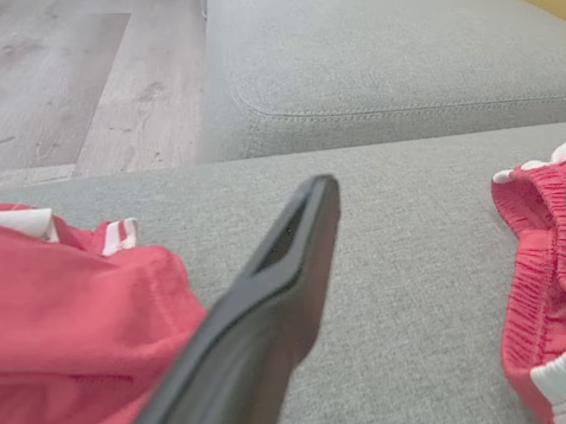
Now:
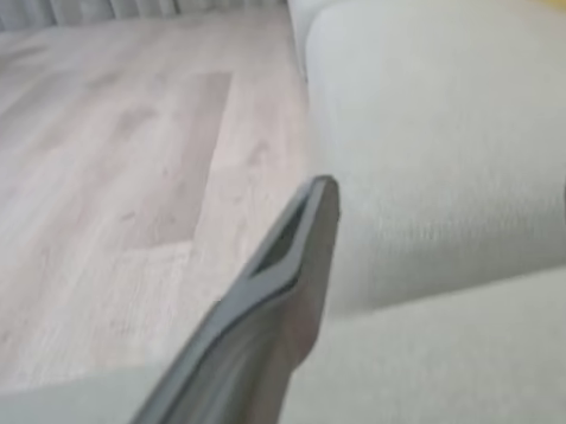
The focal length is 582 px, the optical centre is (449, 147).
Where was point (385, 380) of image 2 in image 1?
[236, 173]
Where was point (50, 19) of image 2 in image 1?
out of view
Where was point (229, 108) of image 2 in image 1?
[125, 48]
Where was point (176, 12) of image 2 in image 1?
out of view
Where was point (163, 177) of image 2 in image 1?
[48, 105]
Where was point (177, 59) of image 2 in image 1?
out of view
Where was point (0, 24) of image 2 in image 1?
out of view
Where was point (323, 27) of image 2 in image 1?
out of view
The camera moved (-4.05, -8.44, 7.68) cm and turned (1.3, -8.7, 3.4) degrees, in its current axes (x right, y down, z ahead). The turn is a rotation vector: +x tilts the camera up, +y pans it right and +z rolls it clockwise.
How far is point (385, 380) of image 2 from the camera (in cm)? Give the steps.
Same point in image 1: (236, 173)
Lens distortion: small
Without the rotation = (236, 173) rotated by (-1.3, 8.7, -3.4) degrees = (334, 194)
Disparity in y = 194 - 380 = -186 px
Pixels from centre = 194 - 147 = 47 px
Depth = (focal length × move down - pixels from centre × move ahead) / disparity = (582 × (-8.44) - 47 × 7.68) / (-186) = (-4912.08 - 360.96) / (-186) = -5273.04 / (-186) = 28.3 cm
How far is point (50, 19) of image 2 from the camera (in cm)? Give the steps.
Same point in image 1: out of view, so can't triangulate
Depth ≈ 305.2 cm
